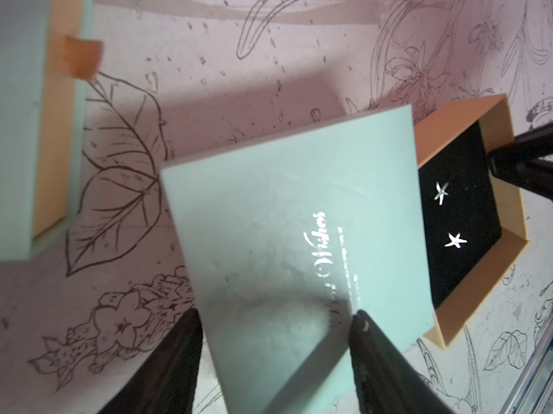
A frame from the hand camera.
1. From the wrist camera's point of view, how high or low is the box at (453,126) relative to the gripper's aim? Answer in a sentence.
Aligning the fingers with the box at (453,126), as seen in the wrist camera, takes a vertical move of 52 millimeters up.
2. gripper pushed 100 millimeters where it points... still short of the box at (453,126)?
No
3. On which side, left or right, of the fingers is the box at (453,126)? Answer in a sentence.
The side of the gripper that the box at (453,126) is on is the right.
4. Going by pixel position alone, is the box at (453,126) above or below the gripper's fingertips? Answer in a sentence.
In the photo, the box at (453,126) is above the gripper's fingertips.
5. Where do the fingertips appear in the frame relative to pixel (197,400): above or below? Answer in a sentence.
In the frame, the fingertips are above pixel (197,400).
